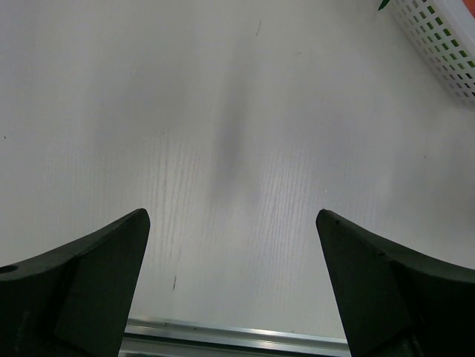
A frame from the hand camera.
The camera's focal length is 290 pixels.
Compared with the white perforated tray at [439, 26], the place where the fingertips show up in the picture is lower.
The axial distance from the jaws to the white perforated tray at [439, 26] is 15.9 cm.
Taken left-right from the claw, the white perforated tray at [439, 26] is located 16.0 cm right.
